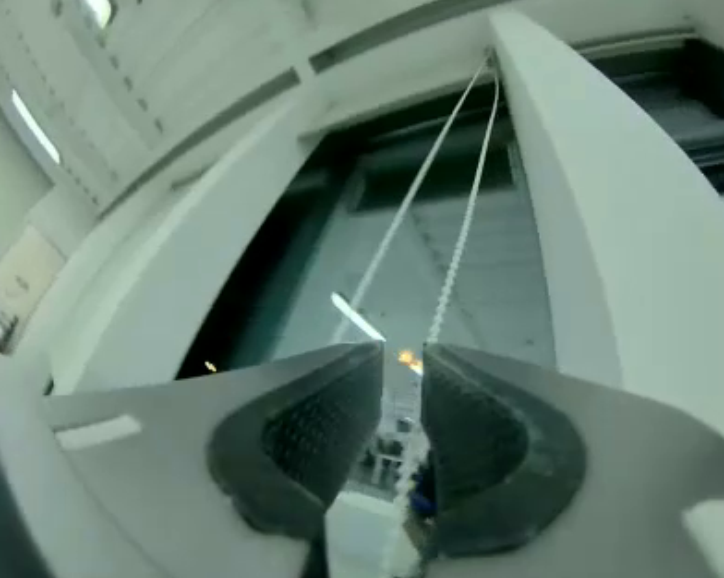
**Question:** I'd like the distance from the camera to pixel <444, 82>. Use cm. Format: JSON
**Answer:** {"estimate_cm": 79.2}

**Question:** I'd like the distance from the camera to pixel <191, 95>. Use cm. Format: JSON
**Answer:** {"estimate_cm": 156.2}

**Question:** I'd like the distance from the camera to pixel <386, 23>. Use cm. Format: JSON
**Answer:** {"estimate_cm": 85.5}

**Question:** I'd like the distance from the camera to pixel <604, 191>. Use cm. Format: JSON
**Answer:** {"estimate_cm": 12.2}

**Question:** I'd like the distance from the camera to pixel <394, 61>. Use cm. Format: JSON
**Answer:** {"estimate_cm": 86.1}

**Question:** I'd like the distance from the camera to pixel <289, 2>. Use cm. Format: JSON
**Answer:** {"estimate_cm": 87.3}

